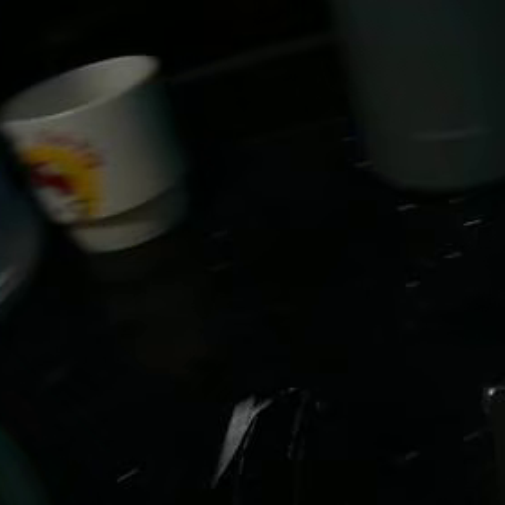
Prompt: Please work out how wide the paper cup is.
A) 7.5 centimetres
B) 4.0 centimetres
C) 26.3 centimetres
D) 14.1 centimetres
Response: A) 7.5 centimetres

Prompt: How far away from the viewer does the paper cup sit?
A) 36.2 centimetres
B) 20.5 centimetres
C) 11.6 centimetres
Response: A) 36.2 centimetres

